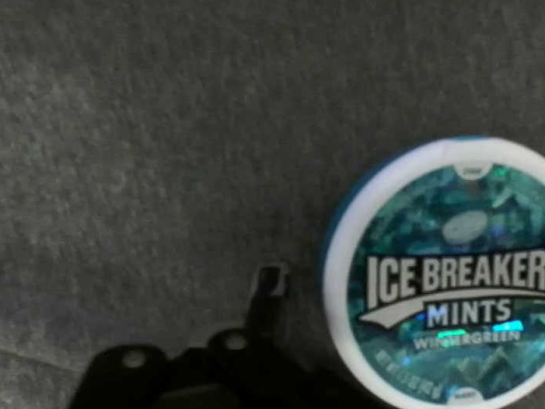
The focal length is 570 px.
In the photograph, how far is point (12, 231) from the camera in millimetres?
166

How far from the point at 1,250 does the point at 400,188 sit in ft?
0.362

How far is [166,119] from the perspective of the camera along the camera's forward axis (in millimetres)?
165

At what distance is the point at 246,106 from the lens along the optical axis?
165 mm

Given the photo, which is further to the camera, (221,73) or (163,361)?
(221,73)

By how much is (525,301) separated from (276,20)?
0.106 meters

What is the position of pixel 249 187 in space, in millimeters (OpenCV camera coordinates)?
(-6, -5, 168)

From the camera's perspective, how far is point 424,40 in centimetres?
16.5

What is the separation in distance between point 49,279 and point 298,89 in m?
0.088

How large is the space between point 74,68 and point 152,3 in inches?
1.07

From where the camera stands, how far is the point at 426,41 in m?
0.165

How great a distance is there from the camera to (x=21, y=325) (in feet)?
0.533

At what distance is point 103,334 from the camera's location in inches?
6.57

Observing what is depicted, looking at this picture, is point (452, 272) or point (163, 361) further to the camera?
point (452, 272)

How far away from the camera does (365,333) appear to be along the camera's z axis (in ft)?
0.508

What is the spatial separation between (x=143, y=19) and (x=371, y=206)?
0.079 m

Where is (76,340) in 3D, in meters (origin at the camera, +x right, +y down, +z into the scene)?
(-0.055, 0.039, 0.167)

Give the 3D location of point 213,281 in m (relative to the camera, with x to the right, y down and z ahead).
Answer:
(-0.017, 0.023, 0.171)

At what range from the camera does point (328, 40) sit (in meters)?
0.164

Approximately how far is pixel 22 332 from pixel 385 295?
0.326ft
